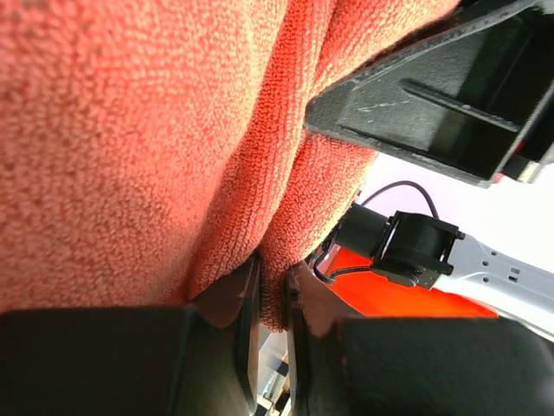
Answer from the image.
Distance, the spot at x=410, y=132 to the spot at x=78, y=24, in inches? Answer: ~4.3 in
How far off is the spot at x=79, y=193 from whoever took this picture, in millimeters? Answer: 66 mm, roughly.
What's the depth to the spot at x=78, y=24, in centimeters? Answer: About 5.1 cm.
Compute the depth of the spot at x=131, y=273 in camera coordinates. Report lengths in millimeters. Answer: About 89 mm from the camera.
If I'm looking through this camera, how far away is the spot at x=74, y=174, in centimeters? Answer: It's 6.3 cm away.
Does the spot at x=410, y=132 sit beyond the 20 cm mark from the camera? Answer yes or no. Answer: No
